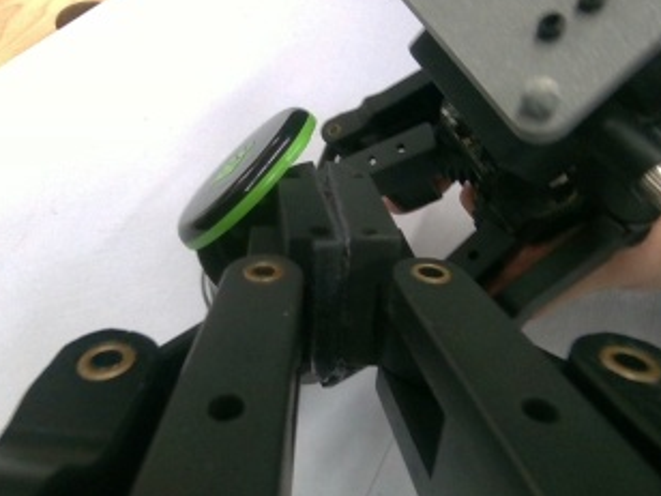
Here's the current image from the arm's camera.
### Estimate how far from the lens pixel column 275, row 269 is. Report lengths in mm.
Roughly 80 mm.

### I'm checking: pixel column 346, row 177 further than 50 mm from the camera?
yes

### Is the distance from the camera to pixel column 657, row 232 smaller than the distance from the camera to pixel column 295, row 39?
yes

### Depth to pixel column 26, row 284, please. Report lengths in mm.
Close to 202 mm.

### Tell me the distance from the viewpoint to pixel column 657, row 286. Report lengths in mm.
That's 166 mm.

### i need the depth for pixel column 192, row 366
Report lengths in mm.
The depth is 59 mm.

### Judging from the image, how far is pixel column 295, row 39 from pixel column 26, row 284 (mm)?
Roughly 228 mm in a straight line.

